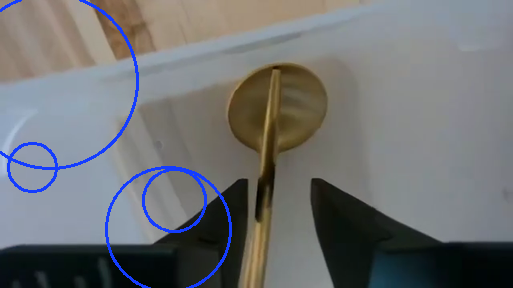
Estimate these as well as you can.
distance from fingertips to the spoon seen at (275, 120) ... 1.2 inches.
